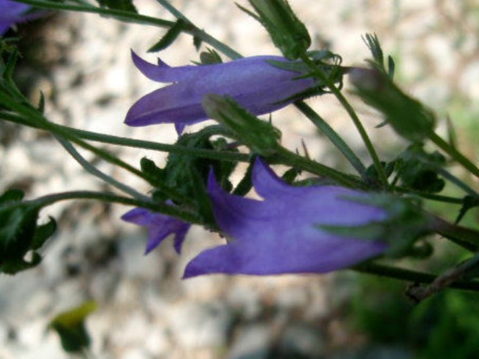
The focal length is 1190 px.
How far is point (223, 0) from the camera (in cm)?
104.7
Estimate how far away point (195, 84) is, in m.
0.22
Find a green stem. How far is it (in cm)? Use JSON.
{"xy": [432, 277], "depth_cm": 20.5}
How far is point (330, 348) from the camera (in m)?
0.71
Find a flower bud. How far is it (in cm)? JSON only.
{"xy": [394, 104], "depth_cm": 17.3}
